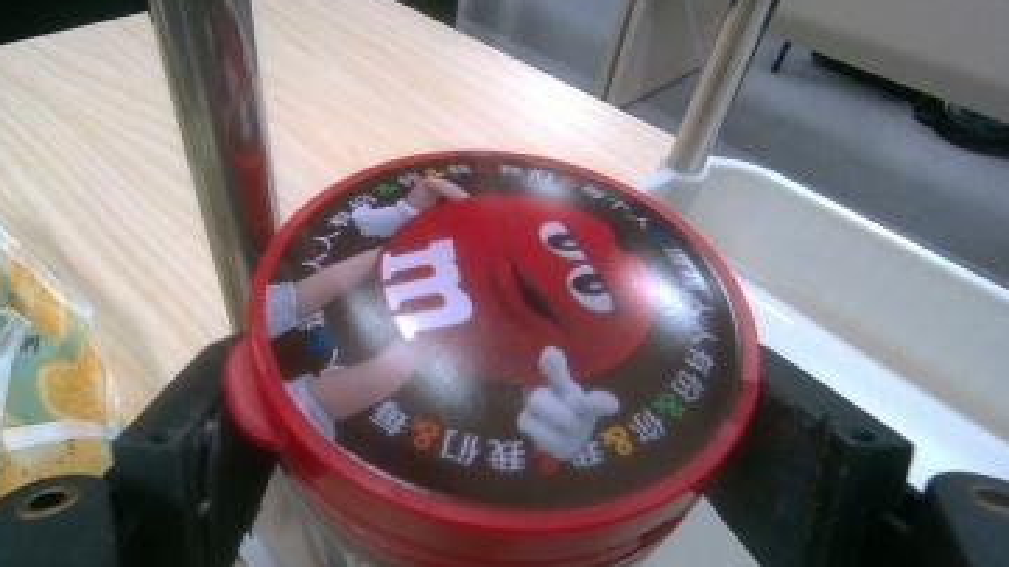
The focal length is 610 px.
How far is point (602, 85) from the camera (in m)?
1.68
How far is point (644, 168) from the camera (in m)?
0.35
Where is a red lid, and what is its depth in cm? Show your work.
Location: (501, 350)
Opposite edges: (256, 287), (733, 446)
Apparent size = sqrt((733 - 256)^2 + (446 - 287)^2) = 503 px
Real size: about 6.0 cm
Depth = focal length * real size / apparent size = 610 * 6.0 / 503 = 7.3 cm
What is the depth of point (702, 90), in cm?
19.5
